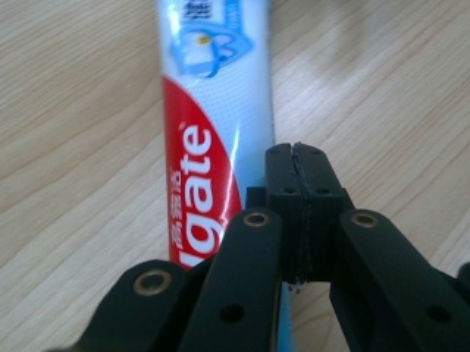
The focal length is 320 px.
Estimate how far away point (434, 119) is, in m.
0.15
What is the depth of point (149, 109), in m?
0.14
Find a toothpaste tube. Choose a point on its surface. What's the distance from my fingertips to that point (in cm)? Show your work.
Where the fingertips would meet: at (300, 194), depth: about 11.2 cm
Toothpaste tube: at (212, 30), depth: about 11.8 cm
Forward = object depth - fingertip depth = 11.8 - 11.2 = 0.6 cm
Right of the fingertips: about -3.2 cm
Down from the fingertips: about -6.1 cm
Total distance = sqrt(forward^2 + right^2 + down^2) = sqrt(0.6^2 + (-3.2)^2 + (-6.1)^2) = 6.9 cm
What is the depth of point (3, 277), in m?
0.12
